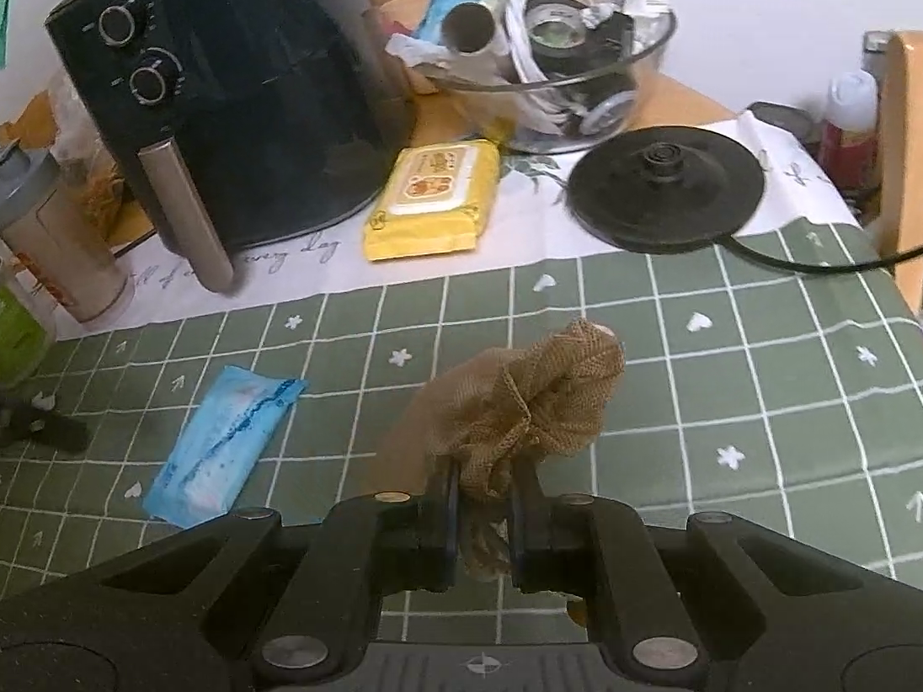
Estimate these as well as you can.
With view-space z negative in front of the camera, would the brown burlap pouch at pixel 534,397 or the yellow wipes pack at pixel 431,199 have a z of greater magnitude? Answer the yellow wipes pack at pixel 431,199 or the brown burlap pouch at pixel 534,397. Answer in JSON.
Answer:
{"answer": "the yellow wipes pack"}
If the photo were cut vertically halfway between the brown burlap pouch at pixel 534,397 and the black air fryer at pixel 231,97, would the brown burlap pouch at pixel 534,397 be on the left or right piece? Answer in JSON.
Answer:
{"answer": "right"}
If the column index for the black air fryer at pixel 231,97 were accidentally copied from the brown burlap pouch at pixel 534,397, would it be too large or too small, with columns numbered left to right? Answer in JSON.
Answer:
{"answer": "too large"}
